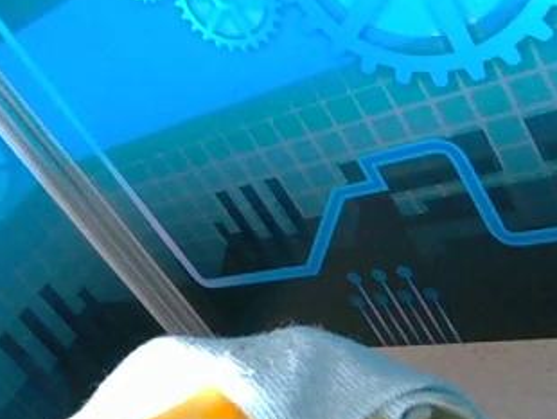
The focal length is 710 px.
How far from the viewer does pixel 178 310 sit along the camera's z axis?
111.0 cm

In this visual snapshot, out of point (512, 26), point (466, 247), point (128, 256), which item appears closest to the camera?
point (512, 26)

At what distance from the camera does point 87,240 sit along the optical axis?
1.04 m

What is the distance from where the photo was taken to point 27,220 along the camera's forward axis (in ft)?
3.18

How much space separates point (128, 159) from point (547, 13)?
56.9cm

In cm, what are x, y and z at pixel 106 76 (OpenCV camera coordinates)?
(-21.1, -16.4, 85.3)

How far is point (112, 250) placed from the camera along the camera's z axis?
1049 mm

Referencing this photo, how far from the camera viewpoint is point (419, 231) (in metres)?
0.80

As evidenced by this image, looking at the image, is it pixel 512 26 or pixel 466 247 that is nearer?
pixel 512 26

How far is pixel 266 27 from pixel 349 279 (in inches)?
14.00

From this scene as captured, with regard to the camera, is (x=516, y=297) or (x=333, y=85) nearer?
(x=333, y=85)

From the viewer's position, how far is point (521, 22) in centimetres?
59.0

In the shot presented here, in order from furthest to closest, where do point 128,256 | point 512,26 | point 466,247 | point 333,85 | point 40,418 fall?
point 128,256 > point 40,418 > point 466,247 > point 333,85 > point 512,26

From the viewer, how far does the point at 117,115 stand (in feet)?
2.93

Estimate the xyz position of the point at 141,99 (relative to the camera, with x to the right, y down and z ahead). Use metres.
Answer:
(-0.169, -0.135, 0.854)

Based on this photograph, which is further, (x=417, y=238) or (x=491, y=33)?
(x=417, y=238)

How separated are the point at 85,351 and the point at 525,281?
601 millimetres

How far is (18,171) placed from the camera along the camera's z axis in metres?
0.97

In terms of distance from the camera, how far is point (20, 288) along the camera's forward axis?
3.113 ft

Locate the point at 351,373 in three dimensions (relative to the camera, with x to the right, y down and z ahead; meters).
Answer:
(0.008, 0.019, 0.083)

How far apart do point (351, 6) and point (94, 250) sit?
0.58m

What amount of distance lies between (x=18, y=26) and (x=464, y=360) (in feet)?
2.24

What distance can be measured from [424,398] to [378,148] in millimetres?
681
